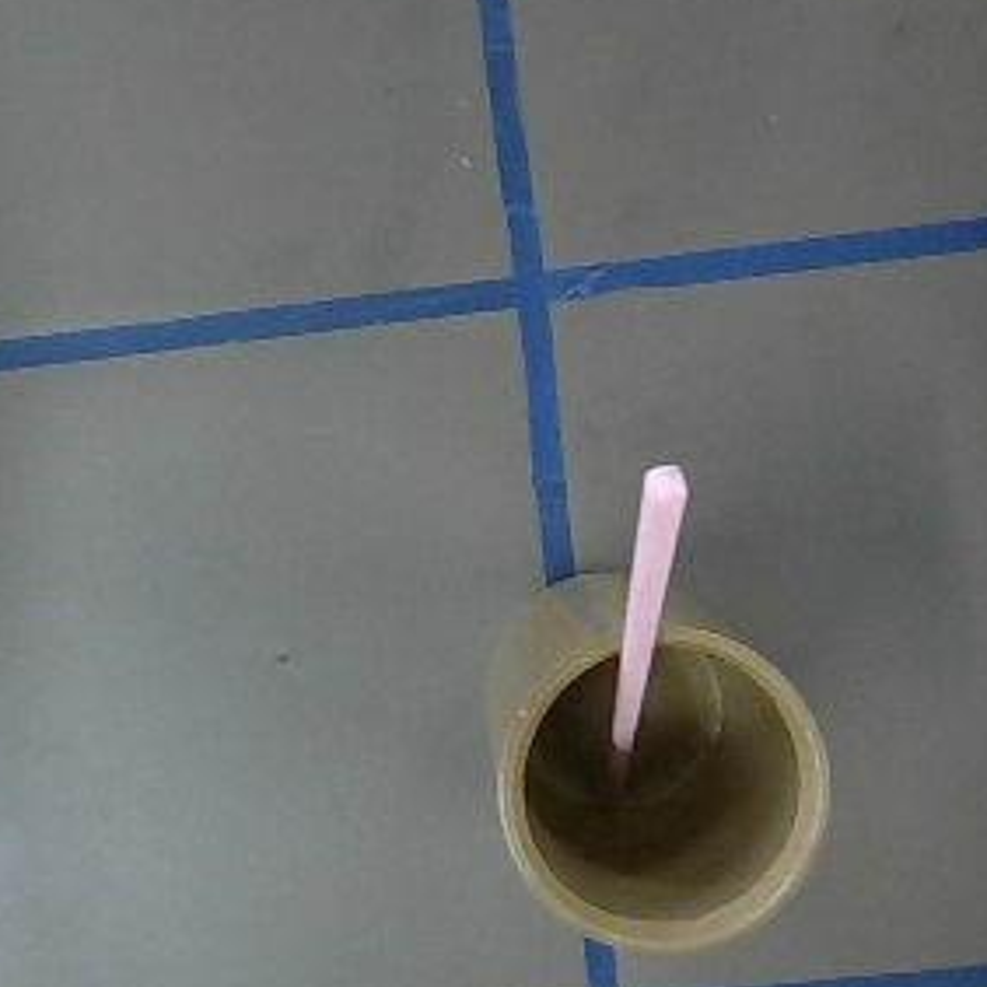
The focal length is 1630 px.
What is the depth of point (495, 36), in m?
0.515
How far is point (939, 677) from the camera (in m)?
0.523
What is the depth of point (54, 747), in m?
0.541
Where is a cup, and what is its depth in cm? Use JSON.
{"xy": [677, 859], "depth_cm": 46.0}
